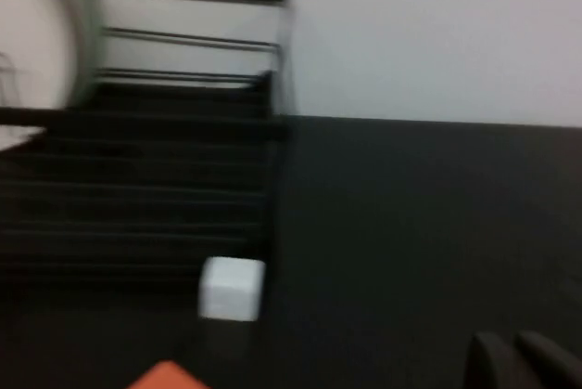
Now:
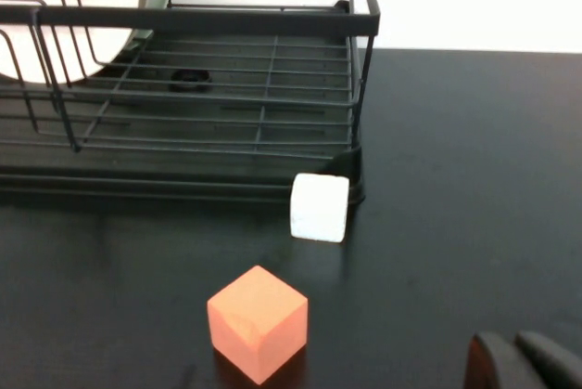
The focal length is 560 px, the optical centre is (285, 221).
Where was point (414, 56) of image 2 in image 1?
[330, 127]
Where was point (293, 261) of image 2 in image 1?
[204, 345]
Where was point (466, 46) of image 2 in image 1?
[379, 117]
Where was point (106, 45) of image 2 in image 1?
hidden
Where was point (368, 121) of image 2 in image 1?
[284, 194]
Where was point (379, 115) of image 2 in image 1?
[294, 189]
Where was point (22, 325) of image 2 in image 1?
out of view
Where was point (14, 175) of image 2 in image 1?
out of view
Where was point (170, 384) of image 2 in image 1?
out of view
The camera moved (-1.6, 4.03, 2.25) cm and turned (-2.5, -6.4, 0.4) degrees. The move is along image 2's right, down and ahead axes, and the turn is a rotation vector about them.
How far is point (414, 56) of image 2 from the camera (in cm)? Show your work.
Same point in image 1: (330, 127)
Lens distortion: small
Corrected for the turn = (330, 127) rotated by (2.5, 6.4, -0.4) degrees = (394, 99)
Shift in y = 99 − 56 = 43 px
Pixels from centre = 99 − 221 = -122 px
Depth = (focal length × move down − pixels from centre × move ahead) / shift = (560 × 4.03 − (-122) × 2.25) / 43 = (2256.8 − (-274.5)) / 43 = 2531.3 / 43 = 58.9 cm
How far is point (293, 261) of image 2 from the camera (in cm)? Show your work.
Same point in image 1: (204, 345)
Lens distortion: small
Corrected for the turn = (204, 345) rotated by (2.5, 6.4, -0.4) degrees = (268, 319)
Shift in y = 319 − 261 = 58 px
Pixels from centre = 319 − 221 = 98 px
Depth = (focal length × move down − pixels from centre × move ahead) / shift = (560 × 4.03 − 98 × 2.25) / 58 = (2256.8 − 220.5) / 58 = 2036.3 / 58 = 35.1 cm
